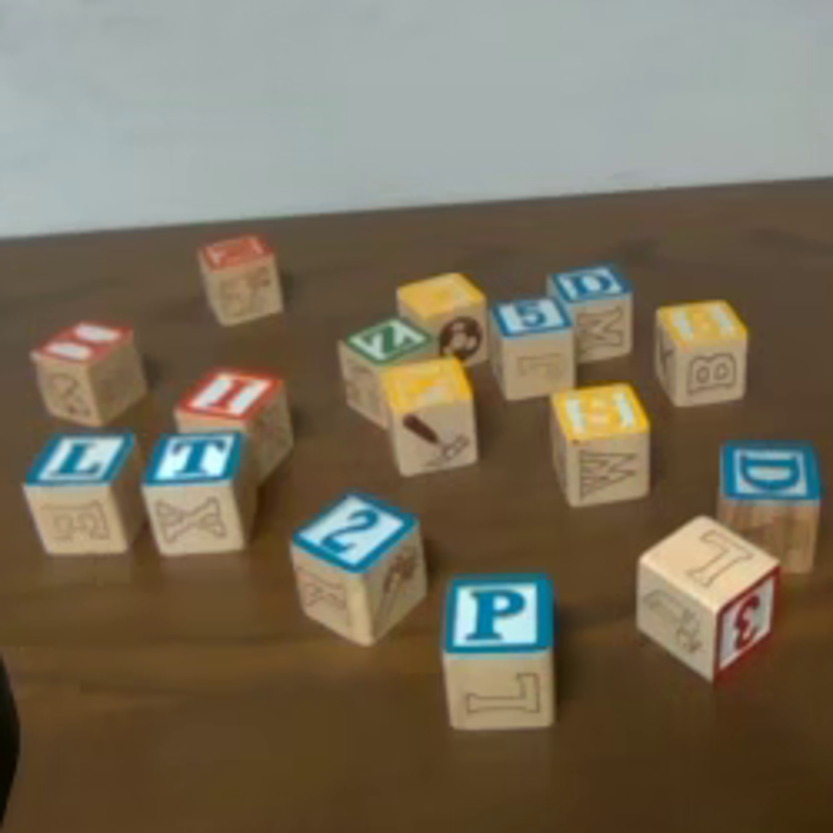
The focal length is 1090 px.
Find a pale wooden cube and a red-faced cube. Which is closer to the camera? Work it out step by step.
Pale wooden cube: pixel (704, 578), depth ≈ 30.8 cm
Red-faced cube: pixel (238, 401), depth ≈ 39.8 cm
Depths: 30.8 < 39.8
Closer: pale wooden cube
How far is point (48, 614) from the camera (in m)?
0.349
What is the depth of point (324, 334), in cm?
49.9
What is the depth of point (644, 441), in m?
0.377
